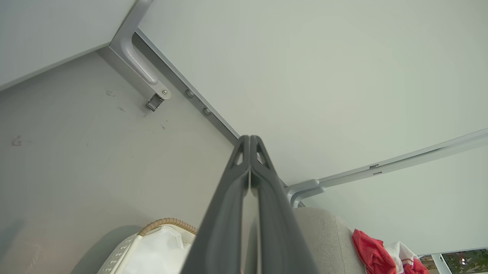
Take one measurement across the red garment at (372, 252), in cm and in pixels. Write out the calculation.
True size ≈ 7.4 cm
Opposite edges: (360, 259), (383, 247)
Apparent size = √((383 − 360)² + (259 − 247)²) = 26 px
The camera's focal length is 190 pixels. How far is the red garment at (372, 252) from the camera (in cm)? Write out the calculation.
Depth = focal length × true size / apparent size = 190 × 7.4 / 26 = 54.1 cm
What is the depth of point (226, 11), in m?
0.516
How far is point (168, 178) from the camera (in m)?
0.563
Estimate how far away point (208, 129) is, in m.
0.790
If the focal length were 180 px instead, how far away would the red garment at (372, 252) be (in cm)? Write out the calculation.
Depth = focal length × true size / apparent size = 180 × 7.4 / 26 = 51.2 cm
